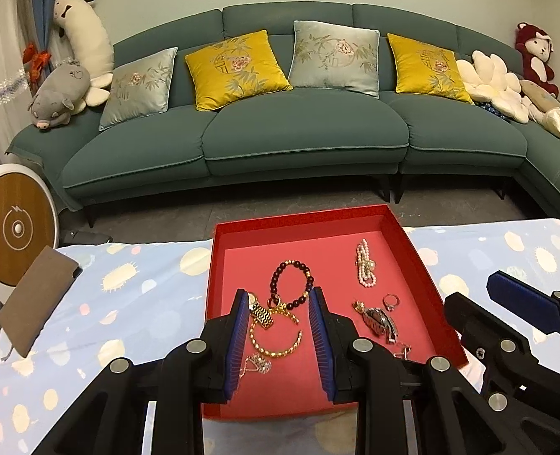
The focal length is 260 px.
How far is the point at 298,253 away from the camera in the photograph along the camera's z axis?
351 mm

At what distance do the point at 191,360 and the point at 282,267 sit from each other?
0.27 metres

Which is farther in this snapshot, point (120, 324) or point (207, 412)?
point (120, 324)

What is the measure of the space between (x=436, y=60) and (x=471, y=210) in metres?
0.76

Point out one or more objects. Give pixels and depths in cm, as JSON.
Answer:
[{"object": "planet-print cloth", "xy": [144, 299], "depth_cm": 30.6}]

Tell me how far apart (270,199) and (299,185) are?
0.520 ft

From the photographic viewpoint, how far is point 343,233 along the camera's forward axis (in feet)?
1.20

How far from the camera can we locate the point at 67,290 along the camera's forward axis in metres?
0.32

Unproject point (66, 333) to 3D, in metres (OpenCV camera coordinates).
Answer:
(-0.312, 0.152, 0.259)

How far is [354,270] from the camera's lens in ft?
1.06

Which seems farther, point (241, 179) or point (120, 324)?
point (241, 179)

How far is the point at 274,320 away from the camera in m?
0.28

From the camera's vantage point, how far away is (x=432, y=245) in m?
0.34

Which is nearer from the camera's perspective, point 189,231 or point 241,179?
point 241,179

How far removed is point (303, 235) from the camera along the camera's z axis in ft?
1.19

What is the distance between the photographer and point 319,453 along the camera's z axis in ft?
0.54

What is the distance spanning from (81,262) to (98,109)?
1.13 m

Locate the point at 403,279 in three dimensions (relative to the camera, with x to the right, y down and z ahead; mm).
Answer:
(158, 66, 303)
